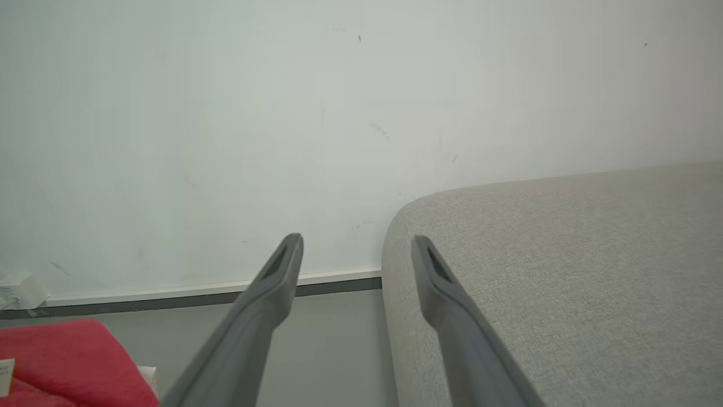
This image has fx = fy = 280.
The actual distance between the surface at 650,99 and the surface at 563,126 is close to 19.6 cm.
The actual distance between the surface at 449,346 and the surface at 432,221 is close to 34.1 cm.
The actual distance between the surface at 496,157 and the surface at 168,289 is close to 92.0 cm.
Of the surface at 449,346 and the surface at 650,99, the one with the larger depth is the surface at 650,99.
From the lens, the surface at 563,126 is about 56.7 cm away.
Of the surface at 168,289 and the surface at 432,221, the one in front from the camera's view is the surface at 432,221.
